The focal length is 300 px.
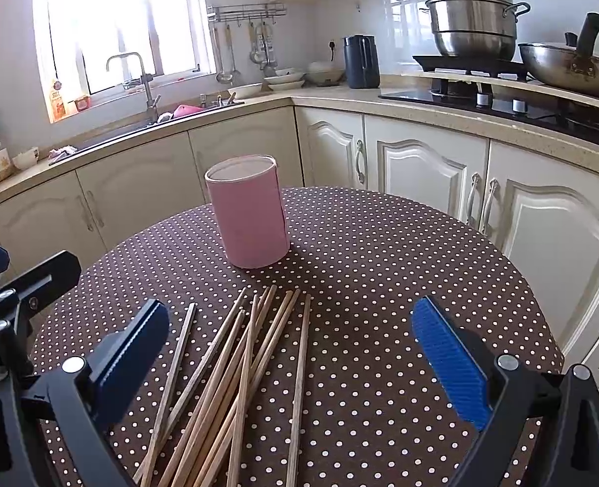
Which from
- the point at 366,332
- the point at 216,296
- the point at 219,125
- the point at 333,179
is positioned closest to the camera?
the point at 366,332

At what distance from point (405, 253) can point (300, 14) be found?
1788mm

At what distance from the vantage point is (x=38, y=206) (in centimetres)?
77.6

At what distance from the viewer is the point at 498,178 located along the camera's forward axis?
54.4 centimetres

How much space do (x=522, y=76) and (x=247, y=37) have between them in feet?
4.623

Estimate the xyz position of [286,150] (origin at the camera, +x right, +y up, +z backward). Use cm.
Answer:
(-5.4, 38.0, -120.8)

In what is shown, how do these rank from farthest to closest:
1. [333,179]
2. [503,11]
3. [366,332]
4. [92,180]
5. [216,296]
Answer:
[333,179] → [92,180] → [503,11] → [216,296] → [366,332]

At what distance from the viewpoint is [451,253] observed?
1.076 ft

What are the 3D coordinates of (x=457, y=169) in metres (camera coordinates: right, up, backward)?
(0.377, 0.167, -0.639)

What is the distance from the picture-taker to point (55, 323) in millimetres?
286

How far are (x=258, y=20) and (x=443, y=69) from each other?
1.223 metres

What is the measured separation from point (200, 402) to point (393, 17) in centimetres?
160.8

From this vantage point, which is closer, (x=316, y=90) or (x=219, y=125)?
(x=219, y=125)

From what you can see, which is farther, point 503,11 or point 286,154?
point 286,154

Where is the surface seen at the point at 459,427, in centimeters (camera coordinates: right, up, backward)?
(11.1, -13.2, -16.4)

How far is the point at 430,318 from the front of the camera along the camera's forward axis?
3.88 inches

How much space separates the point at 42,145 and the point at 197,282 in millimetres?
1492

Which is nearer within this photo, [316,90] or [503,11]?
[503,11]

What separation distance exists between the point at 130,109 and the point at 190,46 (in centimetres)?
50.7

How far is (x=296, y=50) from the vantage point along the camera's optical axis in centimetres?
156.6

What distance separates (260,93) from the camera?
1.355 metres

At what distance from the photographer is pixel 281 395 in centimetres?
21.4

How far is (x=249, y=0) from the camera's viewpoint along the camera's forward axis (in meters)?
1.299
